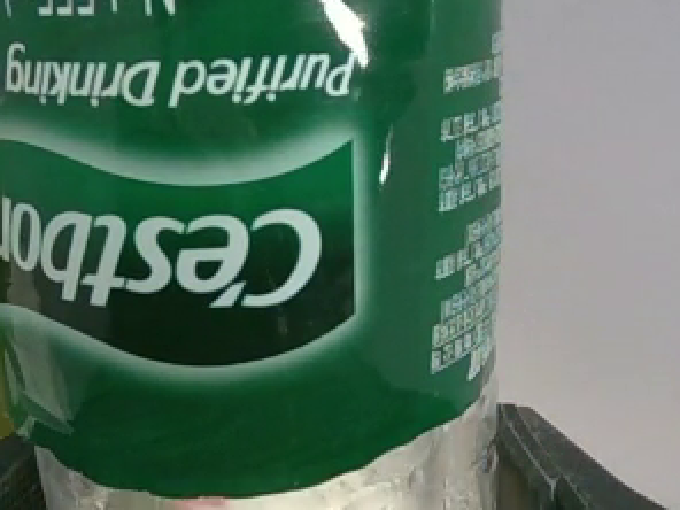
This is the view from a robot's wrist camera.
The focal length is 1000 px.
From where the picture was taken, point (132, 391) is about four inches away.
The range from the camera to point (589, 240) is twenty-two inches.
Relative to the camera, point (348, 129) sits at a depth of three inches.
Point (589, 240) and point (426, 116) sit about nineteen inches from each other.
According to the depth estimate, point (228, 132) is three inches from the camera.
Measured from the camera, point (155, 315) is three inches away.
